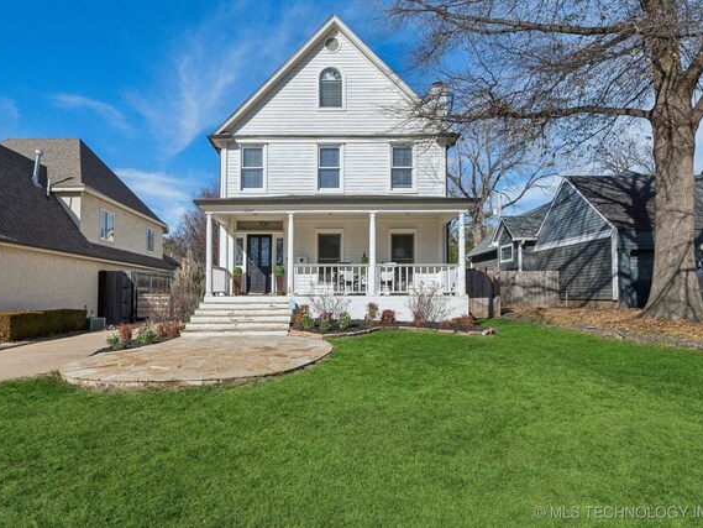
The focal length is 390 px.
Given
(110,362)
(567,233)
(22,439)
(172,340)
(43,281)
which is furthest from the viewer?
(567,233)

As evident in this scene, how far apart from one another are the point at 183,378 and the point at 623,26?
33.4ft

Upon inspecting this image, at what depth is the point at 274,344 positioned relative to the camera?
7800mm

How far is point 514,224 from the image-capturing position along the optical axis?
22.2 m

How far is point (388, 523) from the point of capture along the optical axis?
7.68ft

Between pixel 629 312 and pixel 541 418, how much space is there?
32.2 feet

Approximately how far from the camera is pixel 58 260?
12689mm

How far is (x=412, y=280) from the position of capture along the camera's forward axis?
41.7 feet

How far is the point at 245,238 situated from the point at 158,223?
959 centimetres

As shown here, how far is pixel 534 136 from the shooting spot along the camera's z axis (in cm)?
1004

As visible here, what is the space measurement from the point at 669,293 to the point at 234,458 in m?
10.0

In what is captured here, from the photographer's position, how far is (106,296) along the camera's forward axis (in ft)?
48.6

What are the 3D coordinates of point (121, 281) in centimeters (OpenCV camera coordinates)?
(-852, 64, 1484)

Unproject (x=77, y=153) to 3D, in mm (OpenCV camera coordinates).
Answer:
(-11163, -4482, 16344)

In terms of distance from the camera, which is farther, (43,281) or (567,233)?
(567,233)

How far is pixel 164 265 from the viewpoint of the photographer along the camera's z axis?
70.1 ft

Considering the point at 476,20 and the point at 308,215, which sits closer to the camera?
the point at 476,20

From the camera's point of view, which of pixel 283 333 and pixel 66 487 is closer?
pixel 66 487

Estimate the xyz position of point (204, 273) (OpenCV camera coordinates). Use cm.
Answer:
(-446, 30, 1206)

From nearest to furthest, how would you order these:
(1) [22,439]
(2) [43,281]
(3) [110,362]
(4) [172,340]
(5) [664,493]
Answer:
1. (5) [664,493]
2. (1) [22,439]
3. (3) [110,362]
4. (4) [172,340]
5. (2) [43,281]

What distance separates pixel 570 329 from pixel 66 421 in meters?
9.85

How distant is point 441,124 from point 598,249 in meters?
9.18

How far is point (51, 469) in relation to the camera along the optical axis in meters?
3.07
